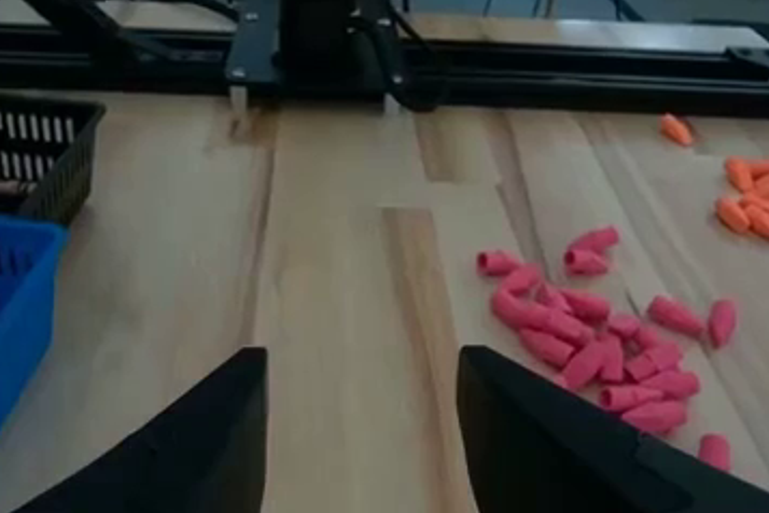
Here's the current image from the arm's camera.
If I crop the image to keep only what lies left of the gripper, will the pink crayon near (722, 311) still be in the crop?
no
Sideways bump of the pink crayon with the gripper: leading edge is right or left, camera view?
right
